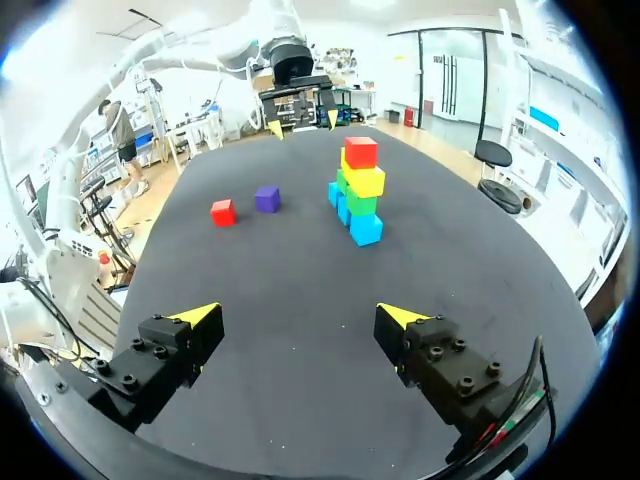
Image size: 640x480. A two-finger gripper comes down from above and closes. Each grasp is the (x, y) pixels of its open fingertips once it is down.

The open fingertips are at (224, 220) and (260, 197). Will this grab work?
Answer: No

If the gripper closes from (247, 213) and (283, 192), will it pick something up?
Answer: Yes

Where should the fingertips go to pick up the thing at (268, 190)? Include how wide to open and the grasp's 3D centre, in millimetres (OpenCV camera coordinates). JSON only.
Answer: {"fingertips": [[250, 204], [288, 200]], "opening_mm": 63, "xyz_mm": [-60, -49, 336]}

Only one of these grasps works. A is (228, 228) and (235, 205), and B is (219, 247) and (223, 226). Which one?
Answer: A

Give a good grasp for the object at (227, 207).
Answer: [[210, 226], [238, 208]]

